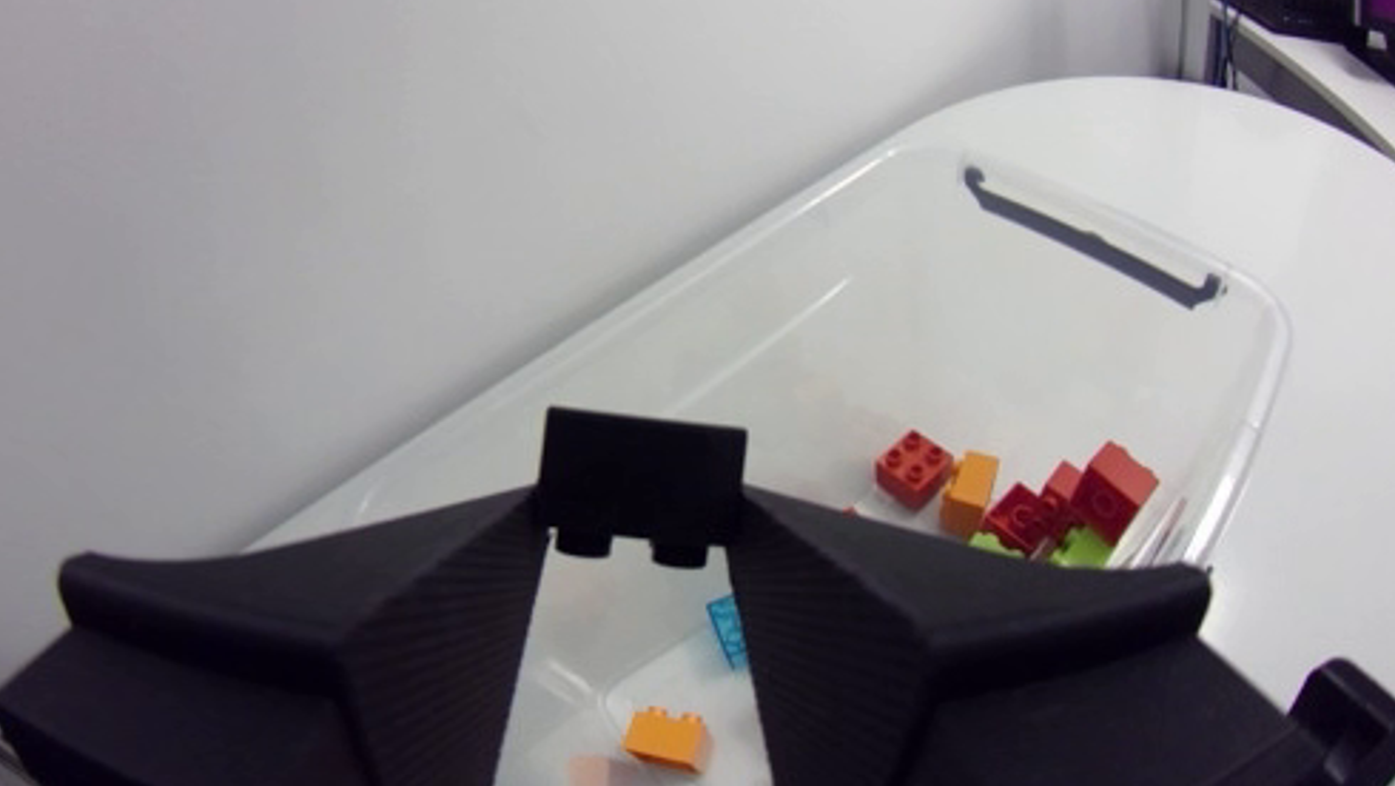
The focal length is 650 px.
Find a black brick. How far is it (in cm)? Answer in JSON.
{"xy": [639, 479], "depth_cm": 10.0}
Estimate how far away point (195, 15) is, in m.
0.280
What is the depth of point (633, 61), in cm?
45.2
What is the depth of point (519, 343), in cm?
50.8
